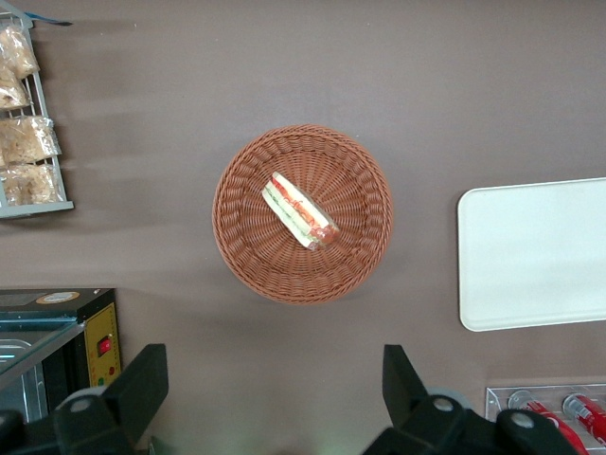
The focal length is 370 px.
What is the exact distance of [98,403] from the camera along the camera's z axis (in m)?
0.099

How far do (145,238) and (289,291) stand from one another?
0.268 meters

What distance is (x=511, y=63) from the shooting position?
604 mm

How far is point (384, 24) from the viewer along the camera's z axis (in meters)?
0.591

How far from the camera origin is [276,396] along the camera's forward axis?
67.7 centimetres

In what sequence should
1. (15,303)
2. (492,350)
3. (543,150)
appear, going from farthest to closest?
(492,350)
(543,150)
(15,303)

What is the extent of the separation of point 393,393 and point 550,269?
664 millimetres

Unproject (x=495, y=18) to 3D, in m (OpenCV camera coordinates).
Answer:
(0.309, -0.348, 0.594)

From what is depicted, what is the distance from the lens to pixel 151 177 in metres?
0.618

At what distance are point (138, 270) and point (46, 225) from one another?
172 millimetres

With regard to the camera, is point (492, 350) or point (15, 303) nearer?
point (15, 303)

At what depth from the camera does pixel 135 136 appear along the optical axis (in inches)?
23.89

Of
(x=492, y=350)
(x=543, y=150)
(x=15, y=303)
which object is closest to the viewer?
(x=15, y=303)

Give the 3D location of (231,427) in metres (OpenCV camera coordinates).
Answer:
(-0.139, 0.366, 0.685)

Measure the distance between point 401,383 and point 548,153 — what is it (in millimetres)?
663

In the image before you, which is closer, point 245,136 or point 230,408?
point 245,136

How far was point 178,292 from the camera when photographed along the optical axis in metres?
0.649

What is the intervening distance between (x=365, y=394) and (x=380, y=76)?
0.565 metres

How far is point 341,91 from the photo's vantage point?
603mm

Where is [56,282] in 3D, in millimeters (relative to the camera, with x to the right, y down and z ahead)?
(-439, 89, 642)

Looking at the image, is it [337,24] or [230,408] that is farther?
[230,408]

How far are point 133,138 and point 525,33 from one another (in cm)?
66.8

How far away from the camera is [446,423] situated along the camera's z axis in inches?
3.61
